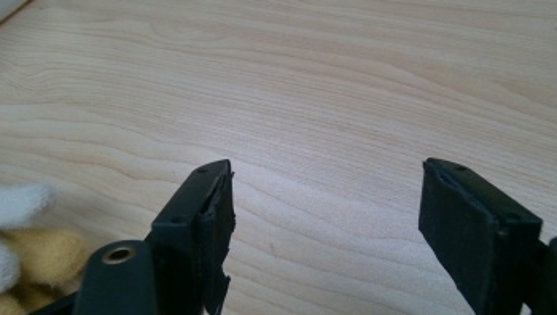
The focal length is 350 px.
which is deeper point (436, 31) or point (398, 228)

Point (436, 31)

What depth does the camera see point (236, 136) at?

20.6 centimetres

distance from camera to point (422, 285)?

13.9 centimetres

